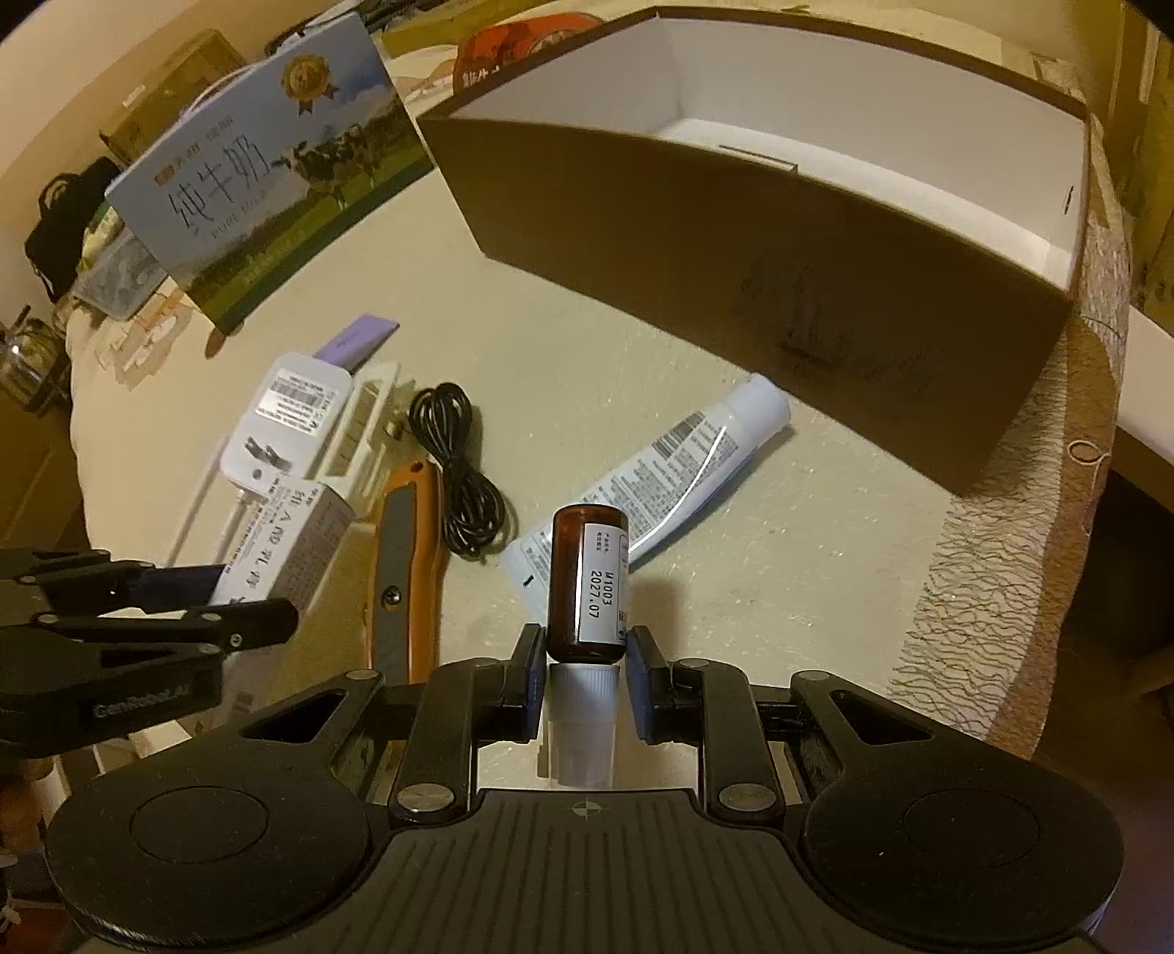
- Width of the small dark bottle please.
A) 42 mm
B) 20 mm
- B
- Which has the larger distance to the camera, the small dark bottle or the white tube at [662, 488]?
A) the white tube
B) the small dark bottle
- A
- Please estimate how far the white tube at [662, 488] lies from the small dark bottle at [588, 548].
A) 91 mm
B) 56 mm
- A
